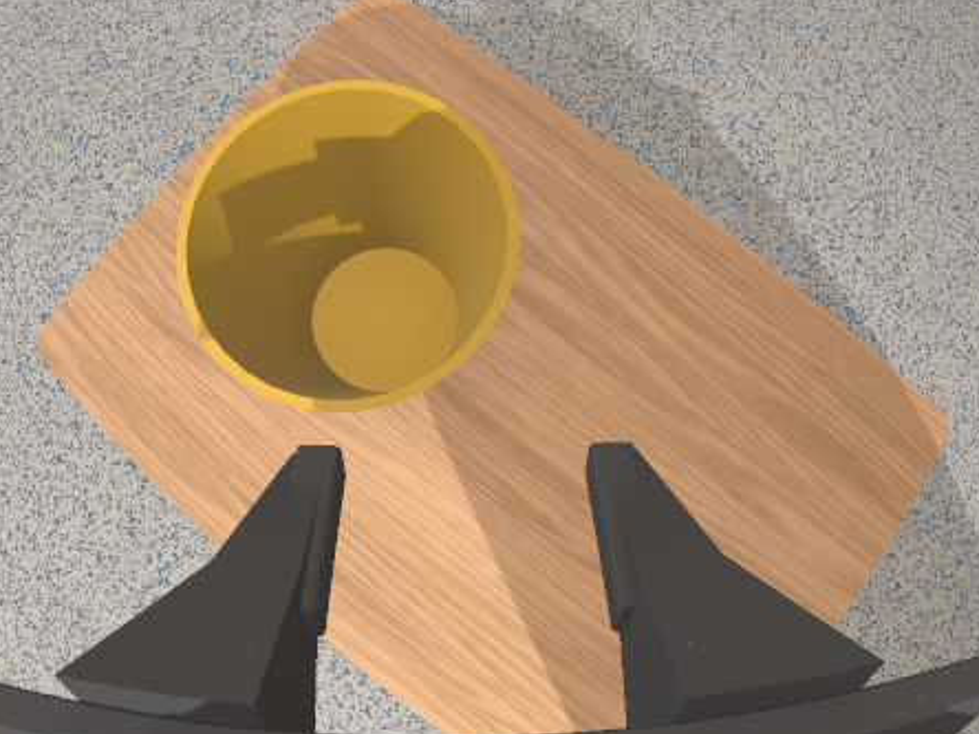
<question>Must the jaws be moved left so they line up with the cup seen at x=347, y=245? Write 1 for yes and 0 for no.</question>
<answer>1</answer>
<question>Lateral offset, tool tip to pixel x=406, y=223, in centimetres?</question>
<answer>2.1 to the left</answer>
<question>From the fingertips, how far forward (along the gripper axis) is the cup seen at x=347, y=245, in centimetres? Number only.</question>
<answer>16.6</answer>
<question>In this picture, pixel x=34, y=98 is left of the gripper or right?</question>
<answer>left</answer>
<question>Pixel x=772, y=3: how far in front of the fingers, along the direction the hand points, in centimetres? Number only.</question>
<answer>28.1</answer>
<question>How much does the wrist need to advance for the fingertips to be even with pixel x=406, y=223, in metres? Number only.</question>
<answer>0.159</answer>
